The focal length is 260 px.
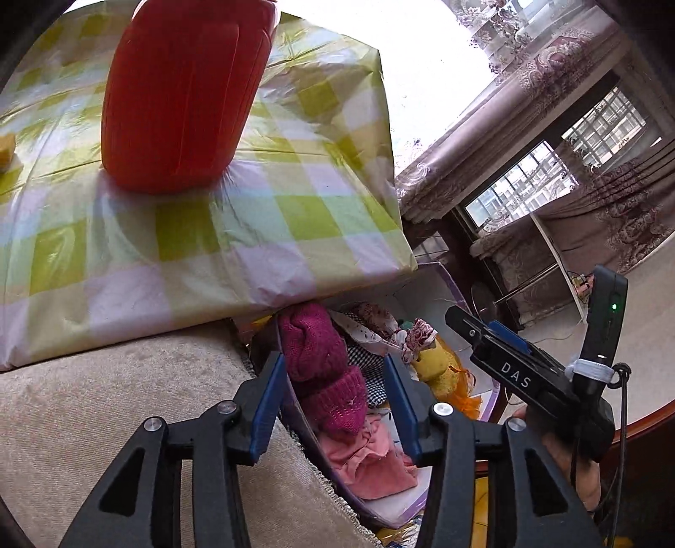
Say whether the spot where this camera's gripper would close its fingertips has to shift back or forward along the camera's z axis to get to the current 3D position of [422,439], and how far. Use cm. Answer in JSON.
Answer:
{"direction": "back", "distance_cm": 6.4}

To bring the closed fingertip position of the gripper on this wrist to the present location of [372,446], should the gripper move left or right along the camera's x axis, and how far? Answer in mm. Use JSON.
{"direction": "right", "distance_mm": 39}

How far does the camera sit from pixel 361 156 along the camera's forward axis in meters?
0.32

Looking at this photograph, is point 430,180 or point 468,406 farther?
point 430,180

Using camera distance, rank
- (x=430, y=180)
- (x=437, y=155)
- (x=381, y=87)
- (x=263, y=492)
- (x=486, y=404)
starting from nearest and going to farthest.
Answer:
(x=263, y=492) < (x=381, y=87) < (x=486, y=404) < (x=437, y=155) < (x=430, y=180)

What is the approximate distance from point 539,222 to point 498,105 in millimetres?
791

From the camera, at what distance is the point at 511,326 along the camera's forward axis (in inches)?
67.70

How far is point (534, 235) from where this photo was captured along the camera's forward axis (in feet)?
4.95

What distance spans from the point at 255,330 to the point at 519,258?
213.2 centimetres

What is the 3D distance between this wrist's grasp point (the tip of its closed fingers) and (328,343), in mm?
80

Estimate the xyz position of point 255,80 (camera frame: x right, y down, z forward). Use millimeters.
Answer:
(-56, -155, 138)

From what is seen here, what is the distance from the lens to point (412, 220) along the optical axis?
1.45m

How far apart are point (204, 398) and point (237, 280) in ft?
0.29

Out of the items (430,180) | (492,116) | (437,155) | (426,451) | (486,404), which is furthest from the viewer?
(430,180)

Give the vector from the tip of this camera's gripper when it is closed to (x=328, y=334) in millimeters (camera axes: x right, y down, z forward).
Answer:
(-3, 1, 82)

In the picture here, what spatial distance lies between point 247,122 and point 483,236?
196.3 centimetres

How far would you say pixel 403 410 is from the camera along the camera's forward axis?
8.1 cm

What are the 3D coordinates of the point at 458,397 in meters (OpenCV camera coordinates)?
(0.177, 0.150, 0.313)

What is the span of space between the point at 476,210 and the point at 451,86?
138.3cm

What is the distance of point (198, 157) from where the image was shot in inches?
4.65

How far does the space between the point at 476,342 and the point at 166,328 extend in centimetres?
19.3

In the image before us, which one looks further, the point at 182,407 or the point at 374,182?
the point at 374,182

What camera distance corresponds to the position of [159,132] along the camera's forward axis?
11.8 centimetres

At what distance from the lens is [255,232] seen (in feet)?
0.66

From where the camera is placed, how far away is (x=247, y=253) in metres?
0.19

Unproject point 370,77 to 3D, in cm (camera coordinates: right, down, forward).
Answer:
(5.4, -30.6, 27.5)

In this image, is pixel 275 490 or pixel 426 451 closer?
pixel 426 451
